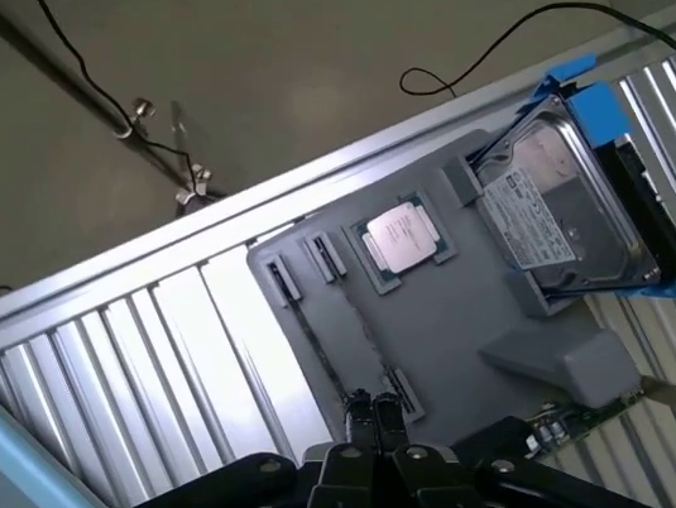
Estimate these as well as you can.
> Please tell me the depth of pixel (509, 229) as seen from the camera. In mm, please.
328 millimetres.
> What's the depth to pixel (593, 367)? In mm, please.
223 millimetres.
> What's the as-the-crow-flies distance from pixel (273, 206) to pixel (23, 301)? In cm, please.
19.2 centimetres.
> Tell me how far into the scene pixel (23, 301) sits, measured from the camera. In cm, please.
35.0 centimetres.
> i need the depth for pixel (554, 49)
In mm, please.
1339 millimetres.
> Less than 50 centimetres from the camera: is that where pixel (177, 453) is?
Yes.
